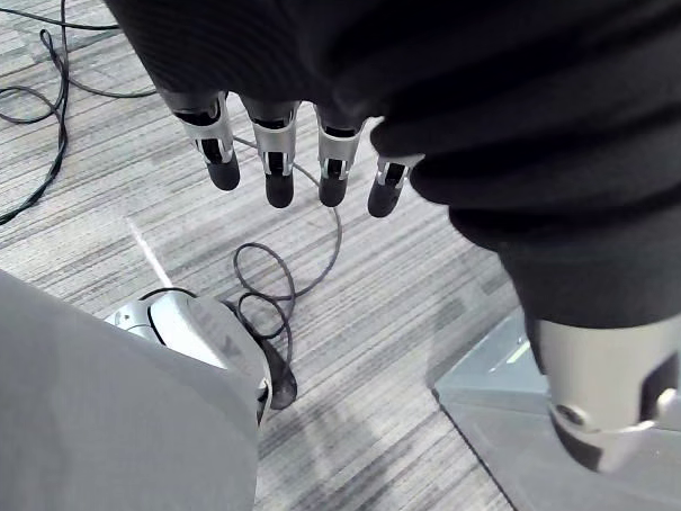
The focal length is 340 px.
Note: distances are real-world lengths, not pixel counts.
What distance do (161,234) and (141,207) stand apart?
0.185ft

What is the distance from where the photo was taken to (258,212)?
58.9cm

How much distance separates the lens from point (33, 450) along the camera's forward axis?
93 millimetres

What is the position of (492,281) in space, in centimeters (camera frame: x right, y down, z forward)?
(27.5, 4.9, 61.3)

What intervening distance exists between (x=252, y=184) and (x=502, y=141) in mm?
580

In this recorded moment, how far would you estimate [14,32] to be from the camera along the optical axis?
606mm

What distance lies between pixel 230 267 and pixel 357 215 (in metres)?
0.238

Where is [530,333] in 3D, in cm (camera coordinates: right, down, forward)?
(5.5, 2.3, 9.6)

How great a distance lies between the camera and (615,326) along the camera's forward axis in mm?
76

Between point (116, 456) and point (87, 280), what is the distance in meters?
0.497

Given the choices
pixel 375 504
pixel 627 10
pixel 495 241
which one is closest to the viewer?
pixel 627 10

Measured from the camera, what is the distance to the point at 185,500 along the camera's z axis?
0.136m

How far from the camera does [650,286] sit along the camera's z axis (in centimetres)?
6.7

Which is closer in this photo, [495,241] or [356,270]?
[495,241]

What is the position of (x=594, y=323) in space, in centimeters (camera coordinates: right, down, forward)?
(5.8, 1.6, 7.7)

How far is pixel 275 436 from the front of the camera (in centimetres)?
48.9

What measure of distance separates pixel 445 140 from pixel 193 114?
0.271 ft

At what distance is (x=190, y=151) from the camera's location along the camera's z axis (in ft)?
1.965

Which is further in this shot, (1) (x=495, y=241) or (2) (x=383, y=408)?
(2) (x=383, y=408)

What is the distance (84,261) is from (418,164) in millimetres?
596

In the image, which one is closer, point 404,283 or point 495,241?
point 495,241

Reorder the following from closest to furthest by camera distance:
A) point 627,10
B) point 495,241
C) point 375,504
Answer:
1. point 627,10
2. point 495,241
3. point 375,504

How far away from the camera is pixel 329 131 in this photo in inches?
5.61
